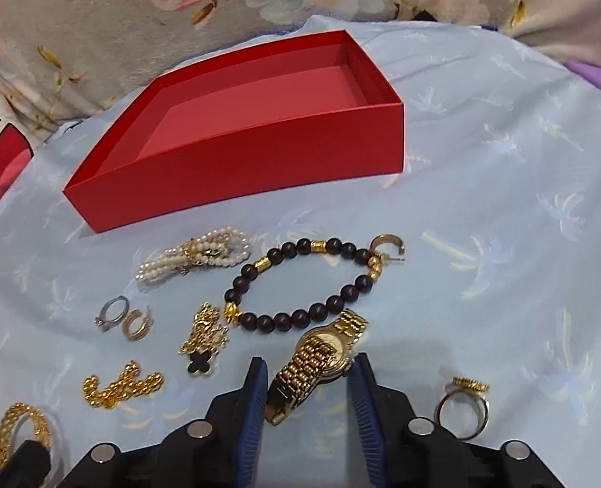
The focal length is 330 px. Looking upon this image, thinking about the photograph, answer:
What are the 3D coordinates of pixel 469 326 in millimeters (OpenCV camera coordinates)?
(72, 34, 123)

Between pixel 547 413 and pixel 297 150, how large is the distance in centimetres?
18.5

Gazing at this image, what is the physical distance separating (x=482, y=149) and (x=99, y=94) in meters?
0.616

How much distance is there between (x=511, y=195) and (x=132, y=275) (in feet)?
0.797

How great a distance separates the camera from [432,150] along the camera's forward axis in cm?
21.6

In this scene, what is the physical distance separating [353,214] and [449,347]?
0.092 metres

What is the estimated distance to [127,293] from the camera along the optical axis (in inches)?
6.97

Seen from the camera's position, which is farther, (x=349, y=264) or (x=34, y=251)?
(x=34, y=251)

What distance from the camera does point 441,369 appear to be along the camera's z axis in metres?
0.114

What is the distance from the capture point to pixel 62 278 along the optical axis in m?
0.205

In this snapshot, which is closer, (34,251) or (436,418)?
(436,418)

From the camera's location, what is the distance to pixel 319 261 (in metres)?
0.165

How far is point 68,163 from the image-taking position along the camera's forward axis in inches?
14.11

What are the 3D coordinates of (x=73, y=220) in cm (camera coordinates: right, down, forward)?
(-22.0, -3.1, 26.2)

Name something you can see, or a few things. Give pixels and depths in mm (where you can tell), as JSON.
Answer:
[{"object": "small gold hoop earring", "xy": [137, 325]}, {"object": "silver ring", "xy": [112, 312]}, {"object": "gold ring", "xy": [463, 407]}, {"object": "dark bead bracelet", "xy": [301, 285]}, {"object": "gold watch", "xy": [316, 362], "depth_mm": 118}, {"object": "gold chain", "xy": [122, 385]}]

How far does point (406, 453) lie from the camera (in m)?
0.063

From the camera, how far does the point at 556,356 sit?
101 mm

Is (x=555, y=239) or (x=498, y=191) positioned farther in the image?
(x=498, y=191)
